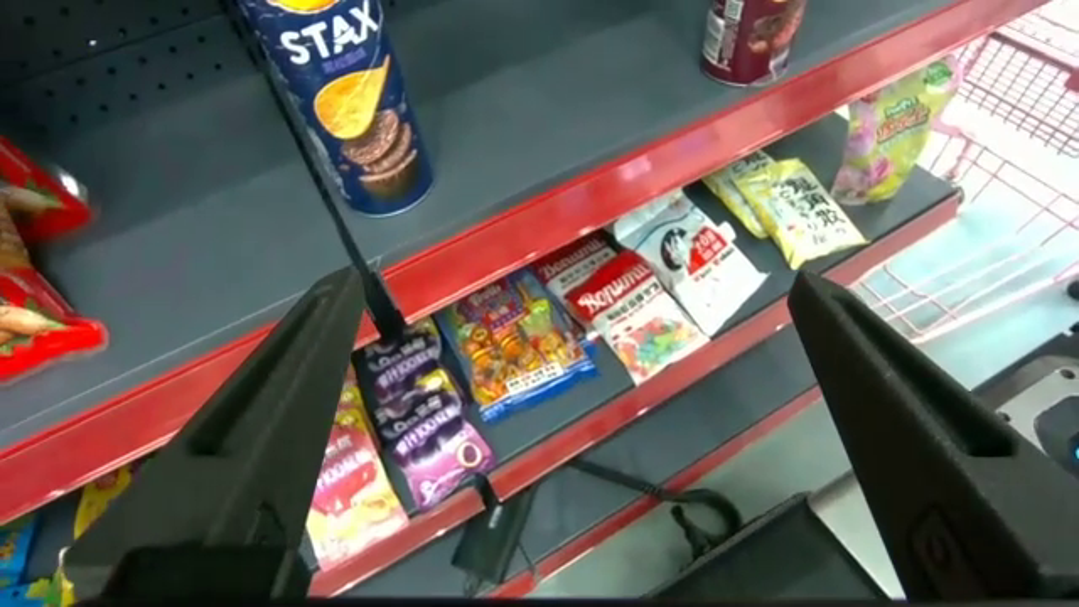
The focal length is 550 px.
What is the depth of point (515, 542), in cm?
100.9
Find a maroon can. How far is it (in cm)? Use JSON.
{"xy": [751, 31], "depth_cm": 39.1}
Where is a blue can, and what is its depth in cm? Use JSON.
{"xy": [324, 39], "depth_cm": 27.8}
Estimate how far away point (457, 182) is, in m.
0.39
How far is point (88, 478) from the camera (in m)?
0.33
